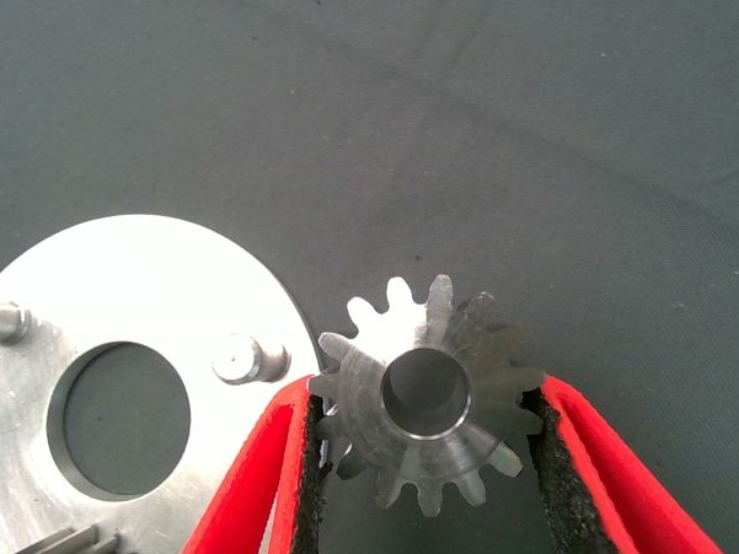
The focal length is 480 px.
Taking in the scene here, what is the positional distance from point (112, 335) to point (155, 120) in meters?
0.08

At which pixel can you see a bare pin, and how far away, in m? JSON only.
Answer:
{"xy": [248, 359], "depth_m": 0.125}

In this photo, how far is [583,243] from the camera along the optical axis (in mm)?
151

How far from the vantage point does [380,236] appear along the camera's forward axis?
15.9cm

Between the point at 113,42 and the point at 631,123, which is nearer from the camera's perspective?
the point at 631,123

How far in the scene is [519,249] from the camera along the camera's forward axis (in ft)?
0.50

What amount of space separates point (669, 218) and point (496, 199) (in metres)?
0.06

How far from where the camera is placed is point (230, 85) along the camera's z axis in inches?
6.82

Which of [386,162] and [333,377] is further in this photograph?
[386,162]

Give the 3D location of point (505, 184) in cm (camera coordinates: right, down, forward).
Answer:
(4.6, -3.1, 15.7)

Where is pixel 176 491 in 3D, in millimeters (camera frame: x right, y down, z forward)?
(-59, 66, 145)

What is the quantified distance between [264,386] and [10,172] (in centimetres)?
12.8

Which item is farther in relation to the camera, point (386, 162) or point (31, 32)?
point (31, 32)

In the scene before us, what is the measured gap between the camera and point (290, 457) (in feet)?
0.24

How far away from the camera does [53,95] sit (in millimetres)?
181

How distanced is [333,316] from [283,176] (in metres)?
0.05

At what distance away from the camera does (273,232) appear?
16.3 cm

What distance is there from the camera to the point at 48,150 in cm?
17.7
